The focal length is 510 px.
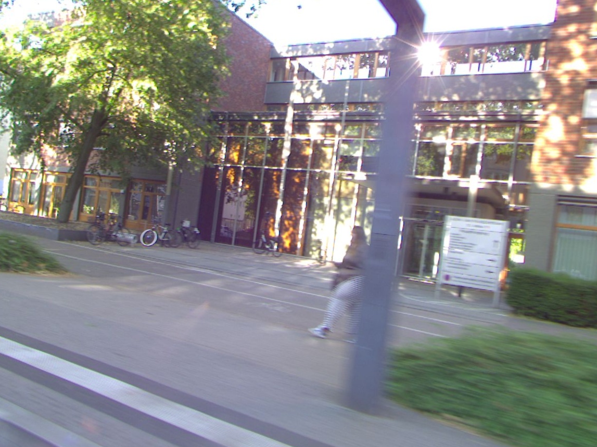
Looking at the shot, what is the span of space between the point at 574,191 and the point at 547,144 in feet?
4.56

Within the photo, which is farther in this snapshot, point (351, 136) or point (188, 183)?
point (188, 183)

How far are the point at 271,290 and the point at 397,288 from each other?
8582 mm

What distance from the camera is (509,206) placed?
22.1 metres

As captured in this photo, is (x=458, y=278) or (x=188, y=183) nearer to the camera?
(x=458, y=278)

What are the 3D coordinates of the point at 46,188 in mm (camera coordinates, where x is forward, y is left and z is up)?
(33377, 16893, 2219)

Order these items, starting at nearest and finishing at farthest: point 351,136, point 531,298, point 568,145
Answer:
point 531,298 < point 568,145 < point 351,136

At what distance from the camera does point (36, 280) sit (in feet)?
26.9

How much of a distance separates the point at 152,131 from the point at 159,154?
1327 mm

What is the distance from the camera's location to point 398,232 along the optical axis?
367 centimetres

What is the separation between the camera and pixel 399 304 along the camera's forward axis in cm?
374

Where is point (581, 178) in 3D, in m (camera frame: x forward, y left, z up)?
(13.98, -7.38, 1.14)

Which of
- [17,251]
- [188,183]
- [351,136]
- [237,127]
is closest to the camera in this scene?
[17,251]

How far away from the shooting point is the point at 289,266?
19.9 meters

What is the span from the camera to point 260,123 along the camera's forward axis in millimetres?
28226

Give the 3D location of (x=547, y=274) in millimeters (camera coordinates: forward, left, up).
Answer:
(12798, -5993, -1194)

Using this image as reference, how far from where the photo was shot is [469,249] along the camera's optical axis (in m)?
14.2

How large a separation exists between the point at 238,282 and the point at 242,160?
1635 cm

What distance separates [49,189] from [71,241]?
1749cm

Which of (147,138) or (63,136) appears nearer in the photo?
(147,138)

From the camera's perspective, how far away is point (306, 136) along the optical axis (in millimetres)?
26866

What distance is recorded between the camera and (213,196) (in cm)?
3077

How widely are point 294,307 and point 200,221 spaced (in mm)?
20746
